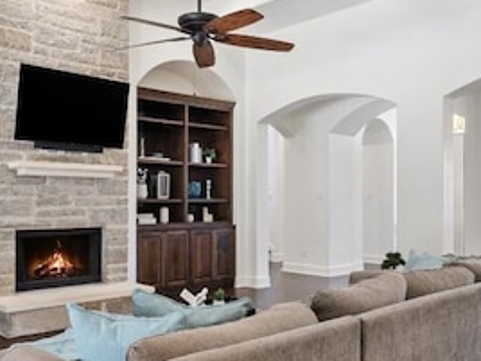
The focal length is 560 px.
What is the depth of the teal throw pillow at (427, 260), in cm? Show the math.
Opposite edges: (405, 261), (444, 261)
Physical size: about 28.7 cm
Size in the image = 444 - 405 = 39 px
Depth = focal length * physical size / size in the image = 560 * 28.7 / 39 = 412.1 cm
